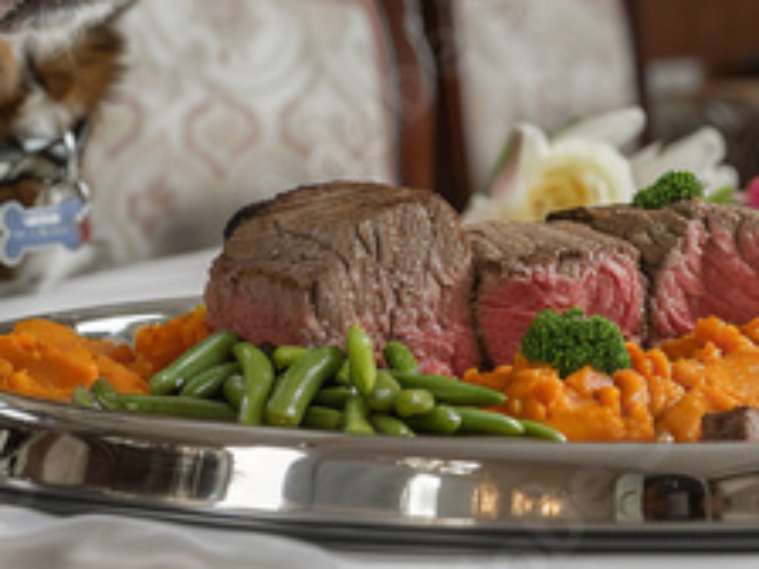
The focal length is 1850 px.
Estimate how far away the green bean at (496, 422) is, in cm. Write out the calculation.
Opposite edges: (460, 422), (524, 427)
Actual span ≈ 2.5 cm
Span in pixels = √((524 - 460)² + (427 - 422)²) = 64 px
Distance = focal length × actual span / span in pixels = 1850 × 2.5 / 64 = 72.3 cm
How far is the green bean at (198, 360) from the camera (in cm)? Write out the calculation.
Opposite edges: (150, 393), (234, 335)
Actual span ≈ 4.5 cm
Span in pixels = √((234 - 150)² + (393 - 335)²) = 102 px
Distance = focal length × actual span / span in pixels = 1850 × 4.5 / 102 = 81.6 cm
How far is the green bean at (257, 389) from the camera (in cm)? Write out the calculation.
Opposite edges: (250, 343), (256, 426)
Actual span ≈ 3.4 cm
Span in pixels = √((256 - 250)² + (426 - 343)²) = 83 px
Distance = focal length × actual span / span in pixels = 1850 × 3.4 / 83 = 75.8 cm
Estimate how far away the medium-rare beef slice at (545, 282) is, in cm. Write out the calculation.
Opposite edges: (472, 292), (645, 292)
Actual span ≈ 7.9 cm
Span in pixels = 645 - 472 = 173 px
Distance = focal length × actual span / span in pixels = 1850 × 7.9 / 173 = 84.5 cm
